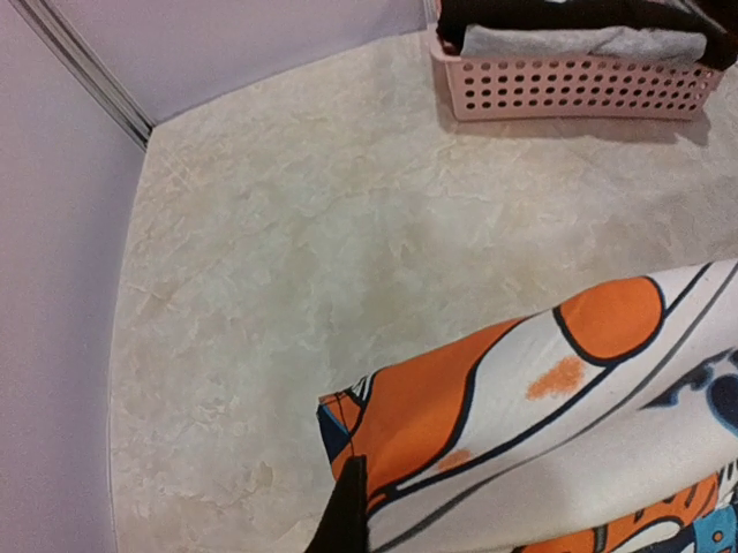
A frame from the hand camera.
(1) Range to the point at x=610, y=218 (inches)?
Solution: About 11.0 inches
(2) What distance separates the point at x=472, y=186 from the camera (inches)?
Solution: About 12.7 inches
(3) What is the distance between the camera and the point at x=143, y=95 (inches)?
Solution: About 18.8 inches
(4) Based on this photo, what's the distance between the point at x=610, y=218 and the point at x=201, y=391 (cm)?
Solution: About 37.2 centimeters
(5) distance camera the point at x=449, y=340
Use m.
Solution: About 0.274 meters
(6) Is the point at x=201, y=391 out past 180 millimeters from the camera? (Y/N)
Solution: Y
